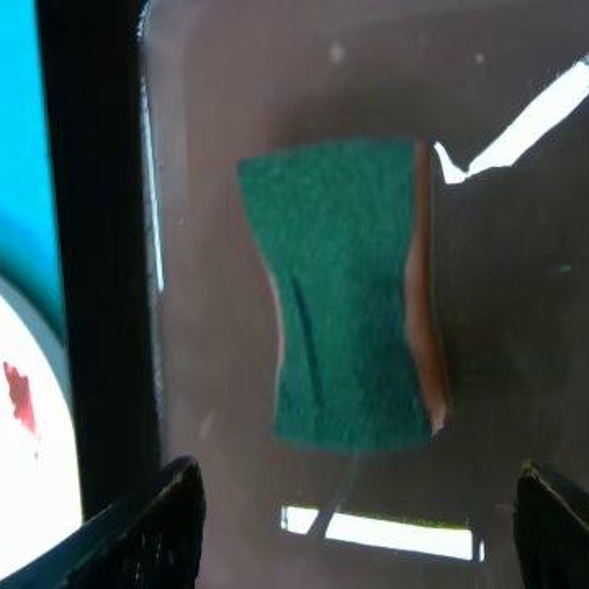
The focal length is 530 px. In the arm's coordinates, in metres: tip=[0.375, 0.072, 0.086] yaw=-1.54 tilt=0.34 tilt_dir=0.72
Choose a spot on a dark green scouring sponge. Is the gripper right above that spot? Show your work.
Dark green scouring sponge: pixel (326, 193)
Going straight down, the gripper lands at: (408, 372)
Error right in the image ≈ -0.023 m
Error up in the image ≈ 0.053 m
Image right, in the arm's axes = (cos(yaw), sin(yaw)) = (cos(-1.54), sin(-1.54)) = (0.031, -1.000)
Image up, in the arm's axes = (-sin(yaw), cos(yaw)) = (1.000, 0.031)
Move = error right · image right + error up · image up = -0.023 · (0.031, -1.000) + 0.053 · (1.000, 0.031) = (0.052, 0.025) m
Target = tip + move = (0.375, 0.072) + (0.052, 0.025) = (0.427, 0.097) m
Length of the move = √(0.052² + 0.025²) = 0.058 m
Lined up (within 0.02 m)? 0.058 ≥ 0.02, so no
